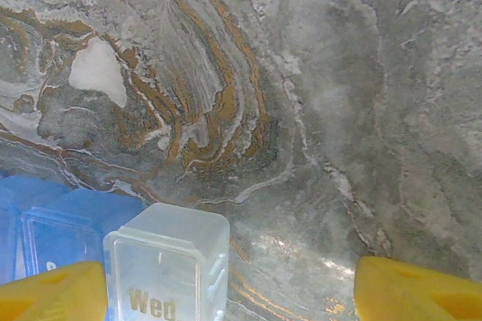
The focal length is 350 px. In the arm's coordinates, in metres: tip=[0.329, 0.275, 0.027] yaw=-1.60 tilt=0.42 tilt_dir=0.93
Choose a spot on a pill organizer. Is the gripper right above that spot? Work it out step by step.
Pill organizer: pixel (166, 258)
Where the gripper would land: (230, 275)
Error right in the image ~ -0.012 m
Error up in the image ~ 0.009 m
Image right, in the arm's axes = (cos(yaw), sin(yaw)) = (cos(-1.60), sin(-1.60)) = (-0.029, -1.000)
Image up, in the arm's axes = (-sin(yaw), cos(yaw)) = (1.000, -0.029)
Move = error right * image right + error up * image up = -0.012 * (-0.029, -1.000) + 0.009 * (1.000, -0.029) = (0.009, 0.012) m
Goal = tip + move = (0.329, 0.275) + (0.009, 0.012) = (0.338, 0.287) m
Length of the move = sqrt(0.009**2 + 0.012**2) = 0.015 m
Lined up (within 0.02 m)? 0.015 < 0.02, so yes
